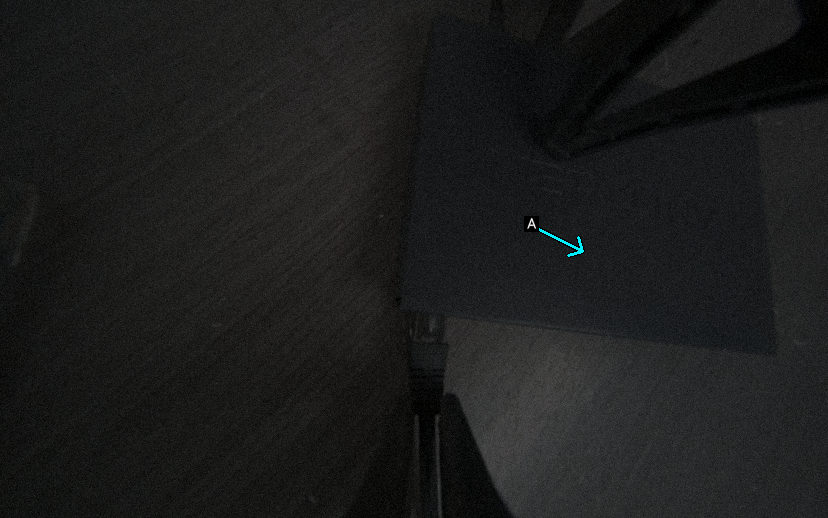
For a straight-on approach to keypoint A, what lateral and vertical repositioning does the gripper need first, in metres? 0.062 to the right and 0.037 up
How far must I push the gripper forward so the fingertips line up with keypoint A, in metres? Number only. 0.036
